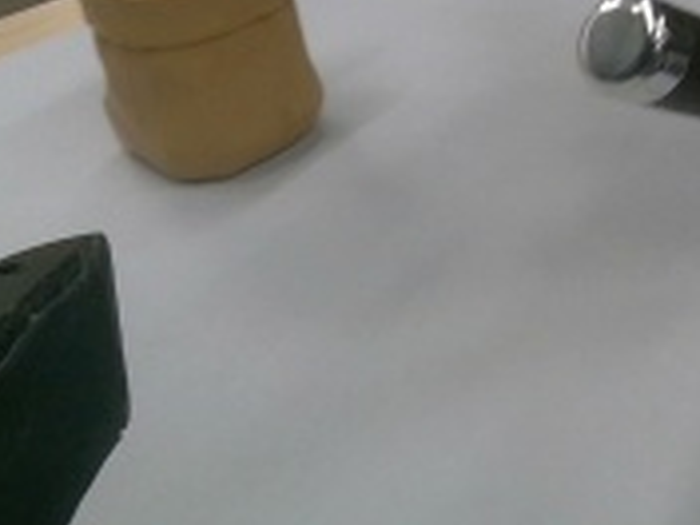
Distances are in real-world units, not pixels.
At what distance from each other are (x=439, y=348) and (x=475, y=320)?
0.64 inches

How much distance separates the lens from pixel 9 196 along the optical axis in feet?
1.131

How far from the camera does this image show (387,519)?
8.51 inches

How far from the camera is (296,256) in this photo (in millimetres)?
301

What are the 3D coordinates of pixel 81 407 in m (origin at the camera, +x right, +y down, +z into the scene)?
(-0.026, 0.014, 0.087)

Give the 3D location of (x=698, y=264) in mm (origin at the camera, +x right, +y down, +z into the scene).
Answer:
(116, 1, 279)

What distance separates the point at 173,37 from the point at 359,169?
0.283 feet

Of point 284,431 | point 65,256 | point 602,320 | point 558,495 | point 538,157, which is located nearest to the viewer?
point 65,256

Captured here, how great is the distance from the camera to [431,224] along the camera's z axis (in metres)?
0.308

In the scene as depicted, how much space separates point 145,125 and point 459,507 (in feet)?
0.620

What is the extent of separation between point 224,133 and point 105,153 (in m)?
0.064

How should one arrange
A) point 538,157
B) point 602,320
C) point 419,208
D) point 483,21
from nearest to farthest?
1. point 602,320
2. point 419,208
3. point 538,157
4. point 483,21

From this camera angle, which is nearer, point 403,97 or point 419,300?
point 419,300

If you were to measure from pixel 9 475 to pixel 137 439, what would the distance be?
17.4 centimetres

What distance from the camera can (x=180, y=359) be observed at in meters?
0.267

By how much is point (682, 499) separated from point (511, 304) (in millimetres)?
83

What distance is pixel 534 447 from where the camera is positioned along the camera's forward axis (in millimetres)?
228

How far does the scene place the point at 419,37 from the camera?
0.433 metres

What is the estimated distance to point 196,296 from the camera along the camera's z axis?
0.948 feet

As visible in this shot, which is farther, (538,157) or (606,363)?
(538,157)

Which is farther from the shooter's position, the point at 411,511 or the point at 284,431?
the point at 284,431

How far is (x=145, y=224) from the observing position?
1.056 ft

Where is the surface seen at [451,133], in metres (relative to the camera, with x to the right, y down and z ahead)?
(0.043, -0.054, 0.356)
